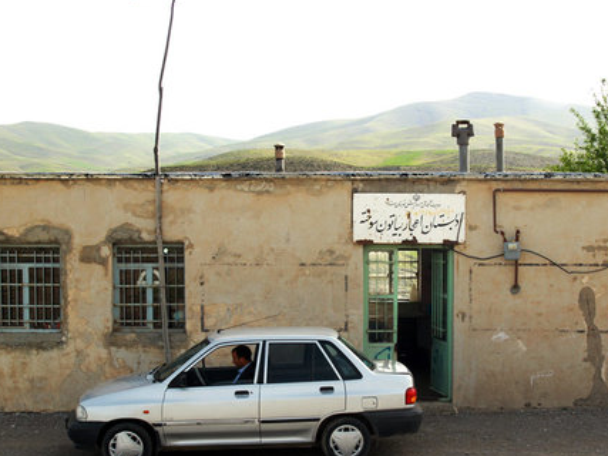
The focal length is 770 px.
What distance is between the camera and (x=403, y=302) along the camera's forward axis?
16849 mm

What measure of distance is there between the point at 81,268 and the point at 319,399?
4674mm

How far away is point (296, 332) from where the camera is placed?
875 cm

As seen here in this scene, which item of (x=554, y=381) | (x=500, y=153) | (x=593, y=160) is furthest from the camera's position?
(x=593, y=160)

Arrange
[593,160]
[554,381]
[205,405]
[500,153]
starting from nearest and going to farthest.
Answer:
[205,405], [554,381], [500,153], [593,160]

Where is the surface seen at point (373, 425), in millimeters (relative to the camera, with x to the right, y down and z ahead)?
(763, 2158, 8331)

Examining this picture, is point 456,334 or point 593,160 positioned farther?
point 593,160

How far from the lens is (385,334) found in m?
11.3

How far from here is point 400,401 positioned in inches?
329

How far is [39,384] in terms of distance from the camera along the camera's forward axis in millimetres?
11233

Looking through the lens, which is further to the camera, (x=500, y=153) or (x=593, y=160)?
(x=593, y=160)

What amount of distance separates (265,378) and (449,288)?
3.88m

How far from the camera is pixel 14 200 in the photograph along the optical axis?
11.3 metres

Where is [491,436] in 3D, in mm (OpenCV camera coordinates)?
(2420, 2686, 9772)

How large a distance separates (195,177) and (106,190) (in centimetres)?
132

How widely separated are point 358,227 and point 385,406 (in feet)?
11.3

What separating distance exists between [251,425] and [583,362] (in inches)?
213

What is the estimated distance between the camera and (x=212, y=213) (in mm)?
11231

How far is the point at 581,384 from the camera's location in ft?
36.3

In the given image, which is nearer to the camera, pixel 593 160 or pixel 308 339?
pixel 308 339

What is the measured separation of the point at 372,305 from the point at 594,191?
11.9 feet

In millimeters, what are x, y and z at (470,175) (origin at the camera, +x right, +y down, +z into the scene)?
(2414, -752, 11084)

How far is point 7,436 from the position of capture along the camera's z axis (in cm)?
1014
